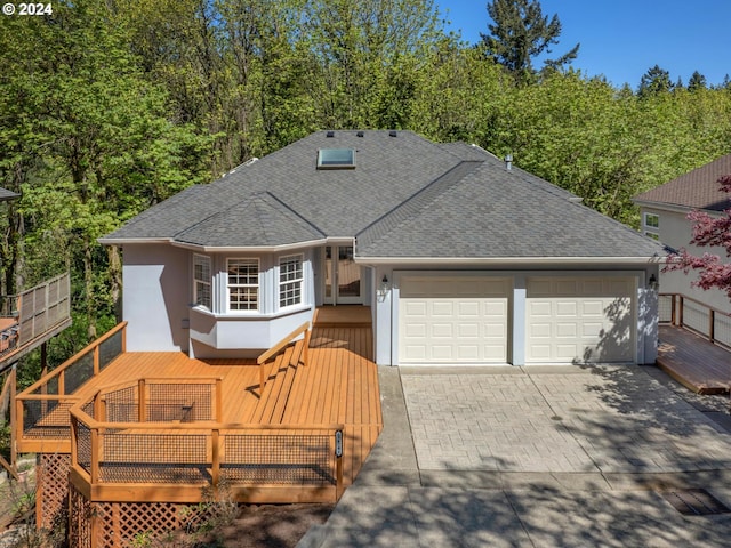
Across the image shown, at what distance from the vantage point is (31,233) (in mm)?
22750

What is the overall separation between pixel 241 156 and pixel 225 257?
62.6ft

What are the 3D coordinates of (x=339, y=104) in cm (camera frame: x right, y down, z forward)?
(-135, -889, 3003)

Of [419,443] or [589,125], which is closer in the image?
[419,443]

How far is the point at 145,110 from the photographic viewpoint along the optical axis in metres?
22.8

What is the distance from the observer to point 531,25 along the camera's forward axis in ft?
163

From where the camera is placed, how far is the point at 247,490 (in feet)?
26.2

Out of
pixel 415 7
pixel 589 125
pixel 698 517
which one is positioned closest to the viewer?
pixel 698 517

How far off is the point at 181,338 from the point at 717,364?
13.0 meters

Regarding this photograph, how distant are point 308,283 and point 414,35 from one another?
2211cm

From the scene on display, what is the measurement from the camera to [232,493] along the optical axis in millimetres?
7984

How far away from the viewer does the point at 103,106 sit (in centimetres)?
2159

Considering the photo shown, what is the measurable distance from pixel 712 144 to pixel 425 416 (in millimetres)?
27672

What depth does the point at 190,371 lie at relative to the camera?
13.5 meters

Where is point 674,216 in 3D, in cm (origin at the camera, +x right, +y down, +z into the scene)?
(1082, -202, 2008)

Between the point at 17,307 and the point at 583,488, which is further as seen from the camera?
the point at 17,307

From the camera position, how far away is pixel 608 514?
24.6ft

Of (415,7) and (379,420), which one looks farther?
(415,7)

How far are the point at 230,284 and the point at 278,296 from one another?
1.17m

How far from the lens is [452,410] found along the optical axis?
10.9 meters

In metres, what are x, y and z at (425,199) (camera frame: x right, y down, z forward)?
(1.66, -2.07, 15.88)

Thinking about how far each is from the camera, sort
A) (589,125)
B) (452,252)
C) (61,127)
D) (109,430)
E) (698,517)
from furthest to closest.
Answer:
(589,125)
(61,127)
(452,252)
(109,430)
(698,517)

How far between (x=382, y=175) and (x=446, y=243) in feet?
21.1
